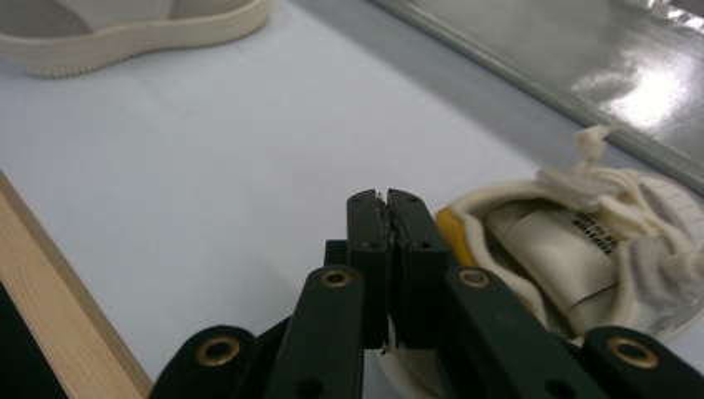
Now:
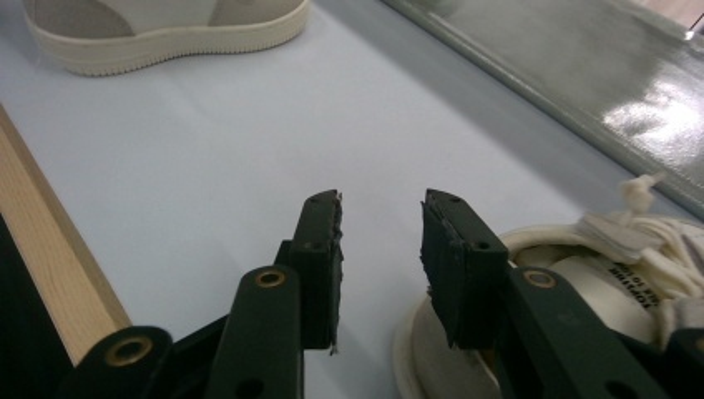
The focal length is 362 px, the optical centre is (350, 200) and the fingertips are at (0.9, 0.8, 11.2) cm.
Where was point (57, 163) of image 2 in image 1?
[20, 167]
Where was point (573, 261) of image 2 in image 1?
[538, 216]
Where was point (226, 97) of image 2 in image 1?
[193, 90]
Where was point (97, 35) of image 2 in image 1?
[52, 34]
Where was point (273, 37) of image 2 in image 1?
[236, 28]
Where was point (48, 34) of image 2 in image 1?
[3, 36]
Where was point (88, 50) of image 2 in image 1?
[45, 51]
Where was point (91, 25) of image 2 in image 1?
[45, 24]
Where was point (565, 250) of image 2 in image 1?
[529, 206]
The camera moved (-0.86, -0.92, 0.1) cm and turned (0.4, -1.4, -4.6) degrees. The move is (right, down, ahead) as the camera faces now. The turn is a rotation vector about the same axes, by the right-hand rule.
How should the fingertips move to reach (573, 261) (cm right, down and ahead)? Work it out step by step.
Match in image 1: (538, 216)
Lens distortion: small
Corrected for the turn = (538, 216) rotated by (-0.4, 1.4, 4.6) degrees = (547, 234)
Disparity in y = 234 - 261 = -27 px
Pixels from centre = 234 - 200 = 34 px
Depth = (focal length × move down - pixels from centre × move ahead) / disparity = (362 × (-0.92) - 34 × 0.1) / (-27) = (-333.04 - 3.4) / (-27) = -336.44 / (-27) = 12.5 cm
Right of the camera = (x - centre x) × depth / focal length = (573 - 350) × 12.5 / 362 = 7.7 cm
Down from the camera = (y - centre y) × depth / focal length = (261 - 200) × 12.5 / 362 = 2.1 cm
Offset = (right, down, depth) - fingertips = (7.7, 2.1, 12.5) - (0.9, 0.8, 11.2) = (6.8, 1.3, 1.3) cm
Between the fingers? no
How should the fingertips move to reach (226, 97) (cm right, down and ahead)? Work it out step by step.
Match in image 1: (193, 90)
Lens distortion: small
Corrected for the turn = (193, 90) rotated by (-0.4, 1.4, 4.6) degrees = (213, 82)
Disparity in y = 82 - 97 = -15 px
Pixels from centre = 82 - 200 = -118 px
Depth = (focal length × move down - pixels from centre × move ahead) / disparity = (362 × (-0.92) - (-118) × 0.1) / (-15) = (-333.04 - (-11.8)) / (-15) = -321.24 / (-15) = 21.4 cm
Right of the camera = (x - centre x) × depth / focal length = (226 - 350) × 21.4 / 362 = -7.3 cm
Down from the camera = (y - centre y) × depth / focal length = (97 - 200) × 21.4 / 362 = -6.1 cm
Offset = (right, down, depth) - fingertips = (-7.3, -6.1, 21.4) - (0.9, 0.8, 11.2) = (-8.2, -6.9, 10.2) cm
Between the fingers? no
